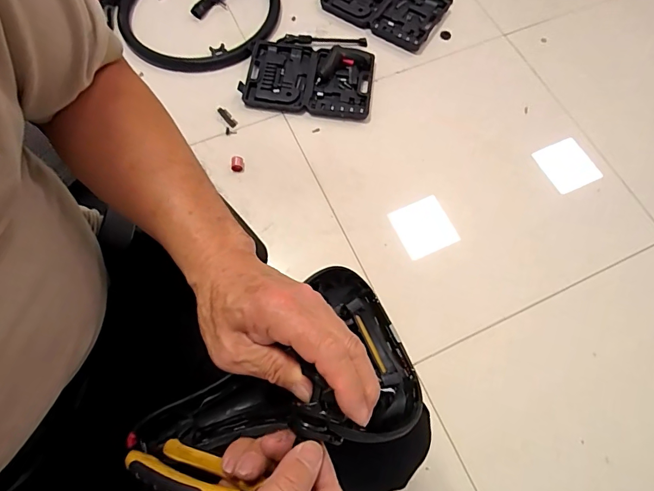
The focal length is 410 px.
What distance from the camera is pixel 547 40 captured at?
4.329 ft

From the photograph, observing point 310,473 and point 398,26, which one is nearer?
point 310,473

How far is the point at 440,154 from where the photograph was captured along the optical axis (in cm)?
117.6

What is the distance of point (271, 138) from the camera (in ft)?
3.87

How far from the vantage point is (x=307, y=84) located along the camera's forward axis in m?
1.24

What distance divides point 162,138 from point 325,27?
119.4 cm

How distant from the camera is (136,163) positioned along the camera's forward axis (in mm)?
316

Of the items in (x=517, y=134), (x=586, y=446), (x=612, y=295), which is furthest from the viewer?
(x=517, y=134)

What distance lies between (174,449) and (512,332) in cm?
89.6

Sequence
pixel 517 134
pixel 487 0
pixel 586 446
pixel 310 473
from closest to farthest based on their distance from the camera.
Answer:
1. pixel 310 473
2. pixel 586 446
3. pixel 517 134
4. pixel 487 0

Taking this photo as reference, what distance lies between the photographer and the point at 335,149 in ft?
3.83

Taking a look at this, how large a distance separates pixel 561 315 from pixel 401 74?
0.85 m

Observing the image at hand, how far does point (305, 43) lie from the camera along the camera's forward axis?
4.200 ft

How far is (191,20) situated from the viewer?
137.2 centimetres

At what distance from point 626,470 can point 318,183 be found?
983 mm

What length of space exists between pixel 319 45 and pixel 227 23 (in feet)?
1.14

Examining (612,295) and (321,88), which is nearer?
(612,295)

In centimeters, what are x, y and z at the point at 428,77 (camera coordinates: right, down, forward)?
(32.4, -53.8, 129.7)

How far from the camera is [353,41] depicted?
1.31 metres

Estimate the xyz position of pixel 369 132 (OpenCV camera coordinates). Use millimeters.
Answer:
(123, -332, 1188)

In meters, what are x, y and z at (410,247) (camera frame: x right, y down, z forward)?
(0.221, 0.006, 1.071)

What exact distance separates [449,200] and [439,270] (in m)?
0.20

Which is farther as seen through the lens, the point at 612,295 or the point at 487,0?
the point at 487,0
